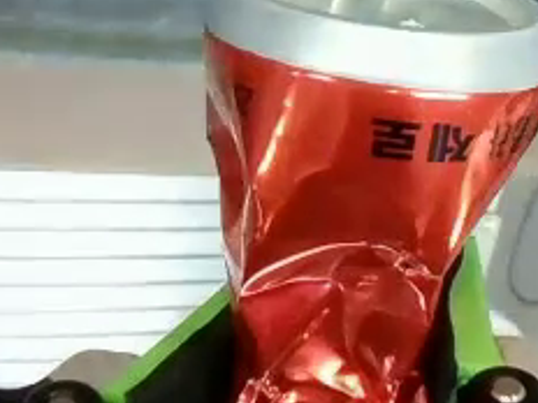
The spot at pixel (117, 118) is zero centimetres above the tabletop.
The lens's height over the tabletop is fifty-six centimetres.
